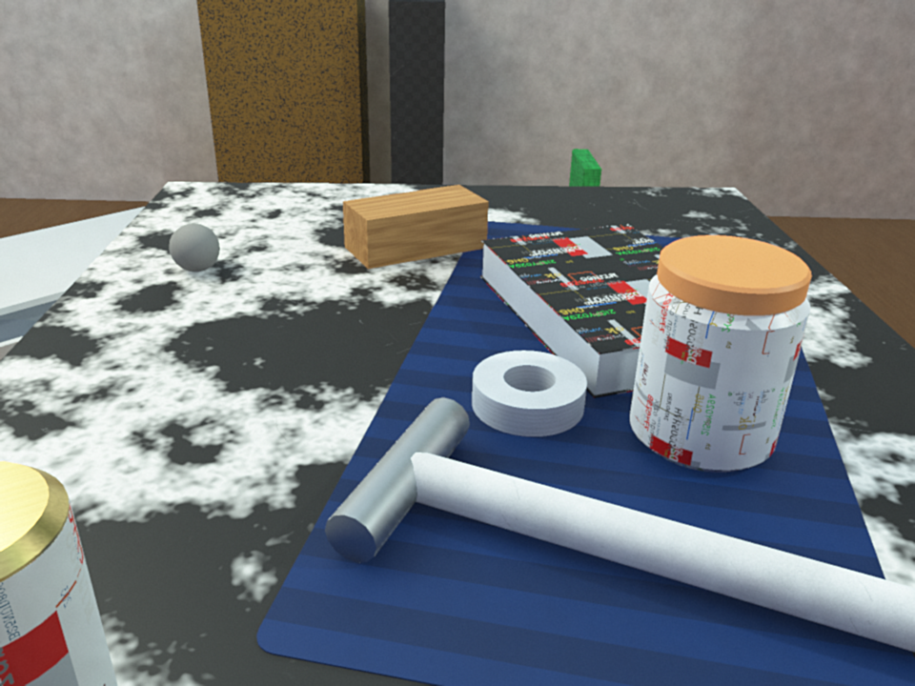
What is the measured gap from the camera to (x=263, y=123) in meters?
2.635

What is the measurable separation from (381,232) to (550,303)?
185 millimetres

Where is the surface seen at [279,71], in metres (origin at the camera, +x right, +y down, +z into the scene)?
(-0.564, -0.860, 2.561)

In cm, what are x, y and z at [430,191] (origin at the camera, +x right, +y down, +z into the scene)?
(-2.5, -13.6, 73.0)

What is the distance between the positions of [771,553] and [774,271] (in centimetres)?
14.2

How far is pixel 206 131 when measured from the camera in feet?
10.006

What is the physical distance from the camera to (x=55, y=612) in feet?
0.669

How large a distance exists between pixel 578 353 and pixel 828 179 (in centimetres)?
299.7

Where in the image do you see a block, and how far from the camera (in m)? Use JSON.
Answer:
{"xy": [415, 225], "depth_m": 0.683}

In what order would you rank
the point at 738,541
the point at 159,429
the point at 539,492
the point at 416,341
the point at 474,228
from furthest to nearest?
the point at 474,228 > the point at 416,341 > the point at 159,429 > the point at 539,492 > the point at 738,541

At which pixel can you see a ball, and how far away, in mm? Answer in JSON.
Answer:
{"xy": [194, 247], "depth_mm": 645}

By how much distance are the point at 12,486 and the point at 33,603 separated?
0.032m

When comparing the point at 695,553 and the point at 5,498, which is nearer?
the point at 5,498

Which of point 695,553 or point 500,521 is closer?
point 695,553

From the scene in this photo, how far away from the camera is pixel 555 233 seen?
2.206 feet

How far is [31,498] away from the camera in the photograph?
206mm

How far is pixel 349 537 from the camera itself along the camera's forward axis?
1.212 feet

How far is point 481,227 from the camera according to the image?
2.351 feet

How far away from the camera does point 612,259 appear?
2.051 ft
